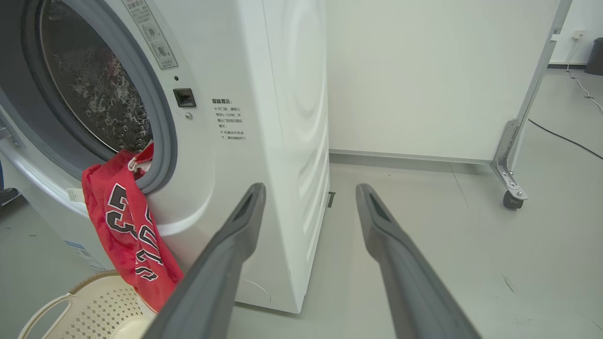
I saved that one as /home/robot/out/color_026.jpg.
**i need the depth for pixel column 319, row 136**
~21.8 inches.

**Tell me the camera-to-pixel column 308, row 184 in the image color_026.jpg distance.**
~18.3 inches.

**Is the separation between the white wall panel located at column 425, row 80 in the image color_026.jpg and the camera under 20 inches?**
No.

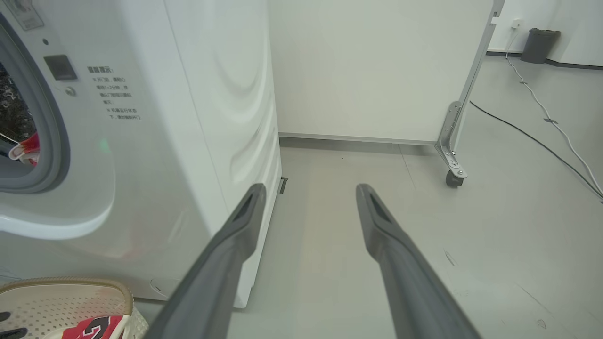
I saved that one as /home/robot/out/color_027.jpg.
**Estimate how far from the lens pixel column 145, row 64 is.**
~6.6 inches.

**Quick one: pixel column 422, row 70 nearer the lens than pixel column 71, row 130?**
No.

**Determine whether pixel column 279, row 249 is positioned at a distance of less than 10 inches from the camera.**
No.

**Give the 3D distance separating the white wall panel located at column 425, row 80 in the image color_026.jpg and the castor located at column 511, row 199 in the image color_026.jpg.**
~17.1 inches.

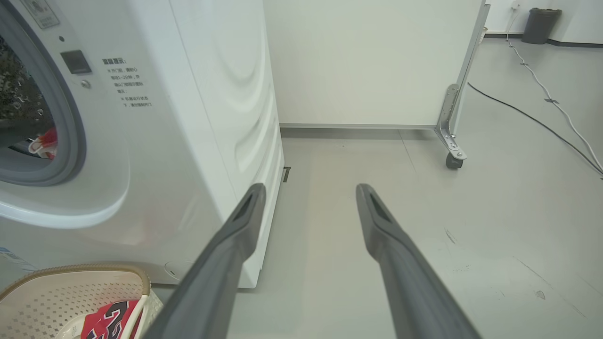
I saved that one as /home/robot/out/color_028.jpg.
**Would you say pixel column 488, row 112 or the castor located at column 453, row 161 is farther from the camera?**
Pixel column 488, row 112.

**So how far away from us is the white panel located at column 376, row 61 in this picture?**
~27.8 inches.

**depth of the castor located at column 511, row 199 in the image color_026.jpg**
~25.7 inches.

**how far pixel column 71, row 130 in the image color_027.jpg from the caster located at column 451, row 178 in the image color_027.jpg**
~33.7 inches.

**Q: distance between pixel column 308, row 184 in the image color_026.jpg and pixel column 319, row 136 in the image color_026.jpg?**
~5.9 inches.

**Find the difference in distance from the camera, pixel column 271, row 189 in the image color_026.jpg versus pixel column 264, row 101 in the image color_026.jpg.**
~1.7 inches.

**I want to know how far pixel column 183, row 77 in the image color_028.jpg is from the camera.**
~8.8 inches.

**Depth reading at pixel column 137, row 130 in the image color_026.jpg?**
~21.4 inches.

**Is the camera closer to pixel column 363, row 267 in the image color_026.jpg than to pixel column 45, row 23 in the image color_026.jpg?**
No.

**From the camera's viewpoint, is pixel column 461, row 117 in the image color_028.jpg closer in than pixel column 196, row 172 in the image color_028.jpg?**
No.

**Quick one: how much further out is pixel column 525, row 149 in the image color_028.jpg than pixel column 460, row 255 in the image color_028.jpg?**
~11.2 inches.

